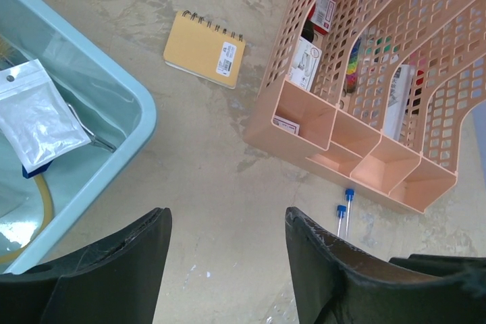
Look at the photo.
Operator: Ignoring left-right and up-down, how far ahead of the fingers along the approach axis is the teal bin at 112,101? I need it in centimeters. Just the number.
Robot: 14.4
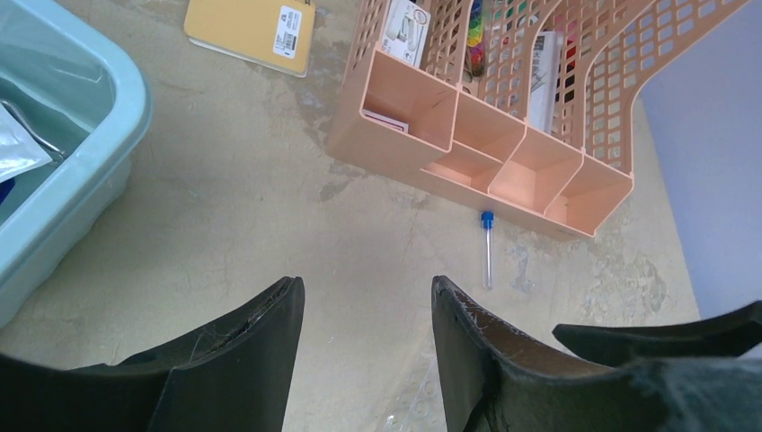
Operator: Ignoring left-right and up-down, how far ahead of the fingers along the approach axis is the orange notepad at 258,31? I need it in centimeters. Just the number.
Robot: 28.1
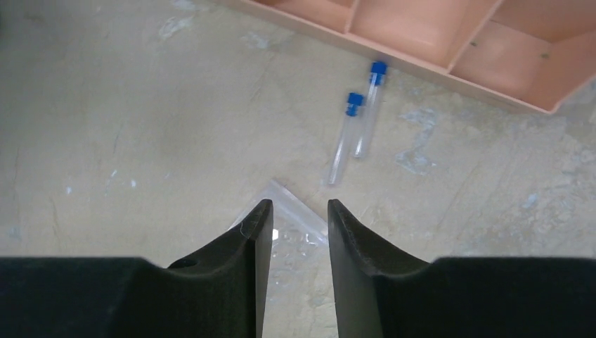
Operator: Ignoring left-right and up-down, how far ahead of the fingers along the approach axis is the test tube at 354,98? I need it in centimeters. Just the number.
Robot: 13.0
